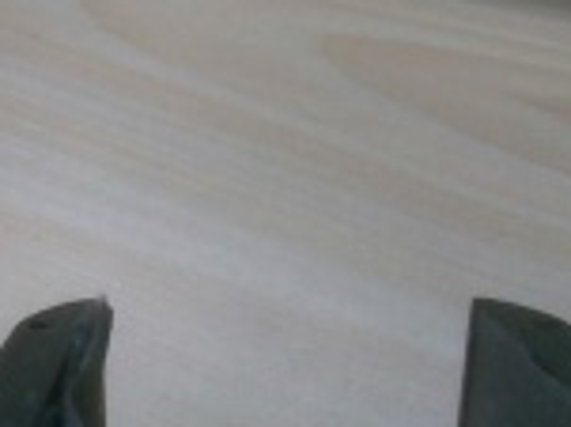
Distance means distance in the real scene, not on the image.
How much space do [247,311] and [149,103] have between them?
60 millimetres

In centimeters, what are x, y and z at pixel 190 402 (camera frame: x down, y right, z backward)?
(3.7, -1.9, -15.6)

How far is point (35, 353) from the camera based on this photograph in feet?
0.278

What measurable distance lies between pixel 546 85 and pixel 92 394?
0.132 metres

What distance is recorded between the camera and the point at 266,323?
0.535ft

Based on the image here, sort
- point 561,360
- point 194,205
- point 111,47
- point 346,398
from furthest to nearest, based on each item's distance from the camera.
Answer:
point 111,47 → point 194,205 → point 346,398 → point 561,360

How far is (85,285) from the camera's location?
0.564 ft

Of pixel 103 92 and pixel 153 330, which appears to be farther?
pixel 103 92

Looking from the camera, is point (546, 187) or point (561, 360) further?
point (546, 187)

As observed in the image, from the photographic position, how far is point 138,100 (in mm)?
196

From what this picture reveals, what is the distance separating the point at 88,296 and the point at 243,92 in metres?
0.060

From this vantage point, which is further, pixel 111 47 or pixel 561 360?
pixel 111 47

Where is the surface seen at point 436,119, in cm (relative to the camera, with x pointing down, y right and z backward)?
(-2.0, 3.2, -18.4)

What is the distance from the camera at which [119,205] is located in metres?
0.181

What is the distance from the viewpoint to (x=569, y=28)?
192 mm

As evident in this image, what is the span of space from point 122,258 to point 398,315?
0.194 ft

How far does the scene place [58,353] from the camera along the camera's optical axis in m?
0.084

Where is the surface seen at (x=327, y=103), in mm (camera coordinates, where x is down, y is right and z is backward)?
(-24, 9, -189)

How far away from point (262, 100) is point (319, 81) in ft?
0.044

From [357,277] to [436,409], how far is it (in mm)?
31

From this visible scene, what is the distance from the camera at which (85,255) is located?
0.576 ft

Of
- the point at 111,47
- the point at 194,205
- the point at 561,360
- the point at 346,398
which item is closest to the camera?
the point at 561,360

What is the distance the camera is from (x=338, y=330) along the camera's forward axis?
16.1cm
